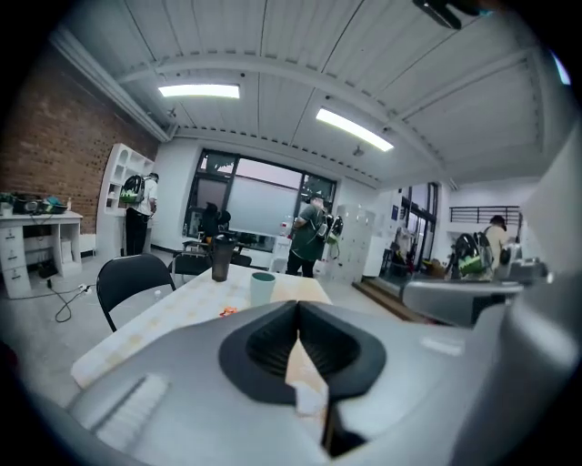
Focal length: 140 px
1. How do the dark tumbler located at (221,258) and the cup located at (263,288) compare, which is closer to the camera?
the cup
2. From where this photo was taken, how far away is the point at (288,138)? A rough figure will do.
2.6 m
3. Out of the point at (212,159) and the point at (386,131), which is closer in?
the point at (386,131)
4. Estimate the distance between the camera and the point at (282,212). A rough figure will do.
3.3 m
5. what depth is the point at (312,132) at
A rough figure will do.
2.2 m
